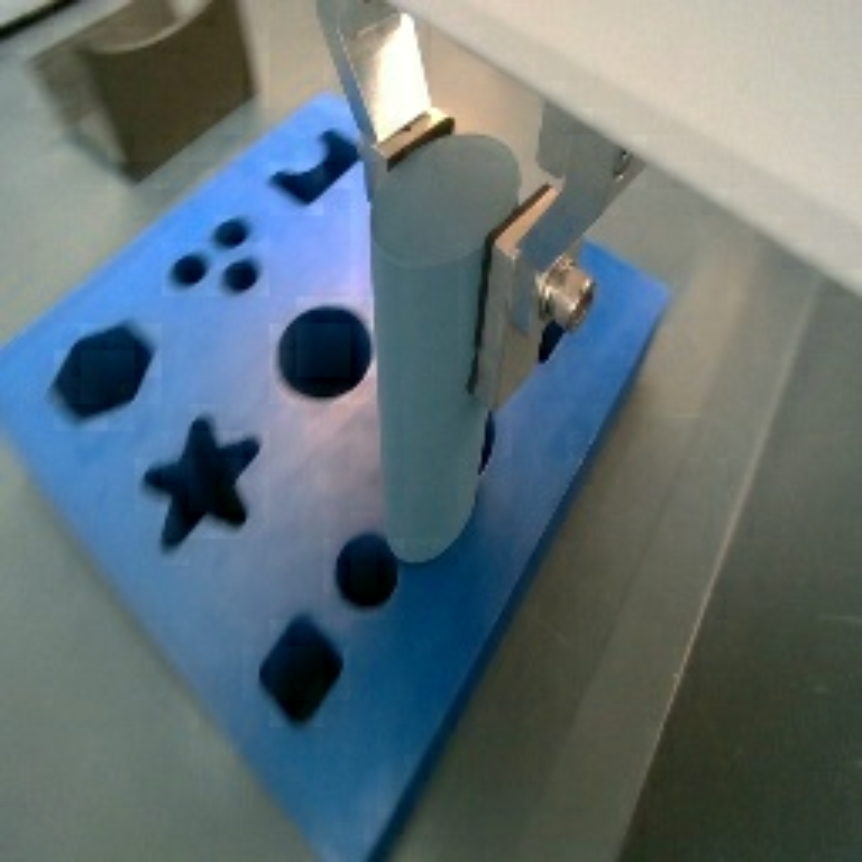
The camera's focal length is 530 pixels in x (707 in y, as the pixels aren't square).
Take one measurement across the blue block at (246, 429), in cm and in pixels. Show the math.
Actual size ≈ 23.2 cm
Opposite edges: (50, 318), (523, 588)
Size in pixels = √((523 − 50)² + (588 − 318)²) = 545 px
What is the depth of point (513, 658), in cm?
22.3
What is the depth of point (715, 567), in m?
0.242
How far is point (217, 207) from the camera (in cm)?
28.1
